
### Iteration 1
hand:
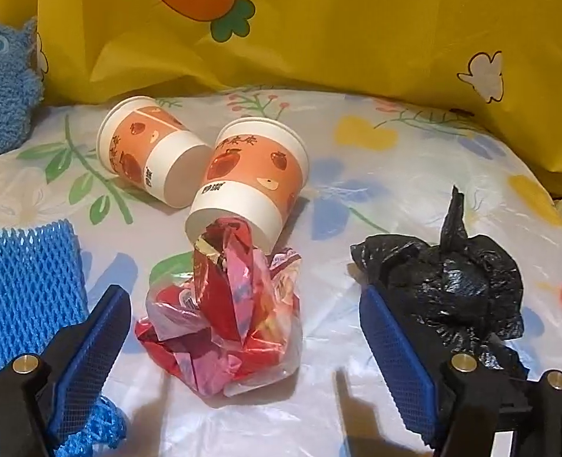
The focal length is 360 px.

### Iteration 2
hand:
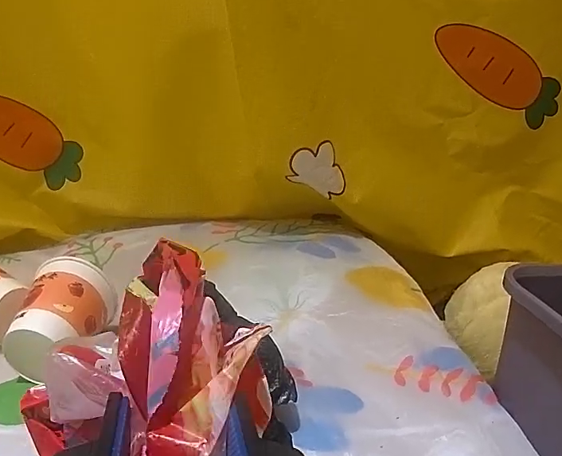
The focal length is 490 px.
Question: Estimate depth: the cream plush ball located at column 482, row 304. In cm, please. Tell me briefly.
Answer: Estimated at 43.6 centimetres.

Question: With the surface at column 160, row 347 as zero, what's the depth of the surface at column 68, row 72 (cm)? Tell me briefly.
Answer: The surface at column 68, row 72 is farther by 38.2 centimetres.


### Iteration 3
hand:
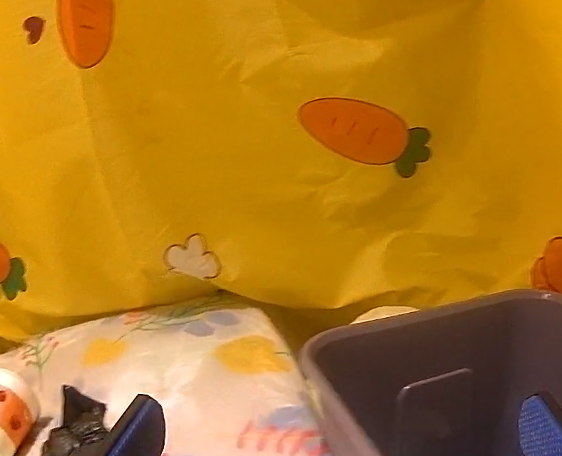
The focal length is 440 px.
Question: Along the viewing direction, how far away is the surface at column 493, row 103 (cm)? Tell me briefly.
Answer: Maybe 48.4 centimetres.

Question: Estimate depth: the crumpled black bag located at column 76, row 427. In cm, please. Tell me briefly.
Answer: Estimated at 26.9 centimetres.


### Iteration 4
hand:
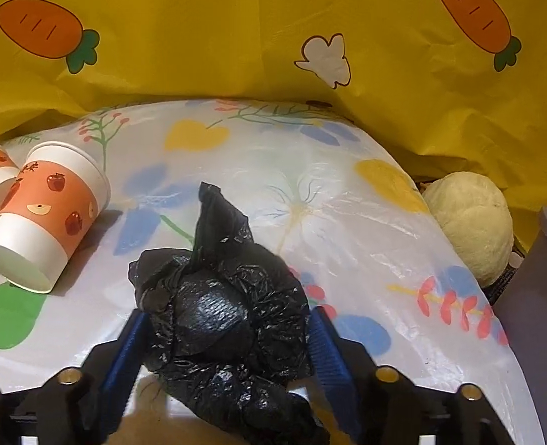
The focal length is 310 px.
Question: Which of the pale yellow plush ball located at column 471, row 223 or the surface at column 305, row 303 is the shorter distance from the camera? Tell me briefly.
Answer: The surface at column 305, row 303 is the nearer one.

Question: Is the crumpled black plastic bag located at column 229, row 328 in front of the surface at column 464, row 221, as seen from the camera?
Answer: Yep

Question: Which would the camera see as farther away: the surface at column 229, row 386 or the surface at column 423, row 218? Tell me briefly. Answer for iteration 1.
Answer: The farther one is the surface at column 423, row 218.

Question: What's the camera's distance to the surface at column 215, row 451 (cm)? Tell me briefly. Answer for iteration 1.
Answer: Around 13.8 centimetres.

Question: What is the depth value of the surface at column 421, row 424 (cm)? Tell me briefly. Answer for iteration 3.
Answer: About 32.7 centimetres from the camera.

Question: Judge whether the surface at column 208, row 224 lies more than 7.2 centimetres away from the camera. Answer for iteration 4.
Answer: Yep

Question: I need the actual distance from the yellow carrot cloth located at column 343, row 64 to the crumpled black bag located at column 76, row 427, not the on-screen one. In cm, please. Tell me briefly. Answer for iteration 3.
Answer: roughly 47.0 centimetres

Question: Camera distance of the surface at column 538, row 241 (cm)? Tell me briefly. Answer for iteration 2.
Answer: About 56.0 centimetres from the camera.

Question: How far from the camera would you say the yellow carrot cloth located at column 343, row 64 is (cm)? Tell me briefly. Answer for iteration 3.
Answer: 50.9 centimetres, roughly.

